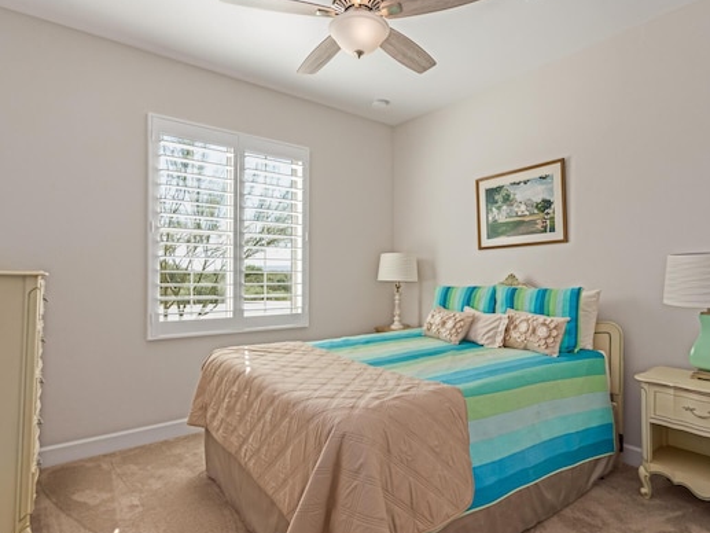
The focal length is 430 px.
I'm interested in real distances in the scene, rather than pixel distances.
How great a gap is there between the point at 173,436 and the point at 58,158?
212 centimetres

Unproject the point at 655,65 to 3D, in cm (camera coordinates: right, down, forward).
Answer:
(192, -128, 270)

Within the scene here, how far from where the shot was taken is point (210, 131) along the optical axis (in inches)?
136

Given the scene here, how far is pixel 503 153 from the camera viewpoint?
3.61 meters

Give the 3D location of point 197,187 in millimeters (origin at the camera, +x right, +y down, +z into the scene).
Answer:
(-1236, -617, 3371)

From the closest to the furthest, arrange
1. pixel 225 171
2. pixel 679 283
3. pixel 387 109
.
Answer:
pixel 679 283 → pixel 225 171 → pixel 387 109

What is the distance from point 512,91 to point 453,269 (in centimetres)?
161

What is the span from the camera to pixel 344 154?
4.30 m

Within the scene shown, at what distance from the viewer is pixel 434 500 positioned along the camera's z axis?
1499mm

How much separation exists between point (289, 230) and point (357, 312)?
1.13 meters

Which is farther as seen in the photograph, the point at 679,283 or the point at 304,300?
the point at 304,300

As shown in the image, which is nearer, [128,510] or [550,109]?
[128,510]

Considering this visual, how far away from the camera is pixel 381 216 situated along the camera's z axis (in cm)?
460

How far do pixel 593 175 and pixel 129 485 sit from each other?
11.9 feet

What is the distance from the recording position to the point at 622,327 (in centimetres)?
281

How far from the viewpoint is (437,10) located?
2.09 metres

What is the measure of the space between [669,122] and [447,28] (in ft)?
5.01

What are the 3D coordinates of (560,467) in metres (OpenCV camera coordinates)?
(1.05, 1.03, 2.13)

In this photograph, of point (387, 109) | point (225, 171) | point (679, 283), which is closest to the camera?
point (679, 283)

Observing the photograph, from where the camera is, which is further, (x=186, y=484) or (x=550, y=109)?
(x=550, y=109)

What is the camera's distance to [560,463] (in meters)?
2.13

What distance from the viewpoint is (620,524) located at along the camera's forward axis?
6.70 feet

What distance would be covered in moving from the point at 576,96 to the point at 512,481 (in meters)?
2.70
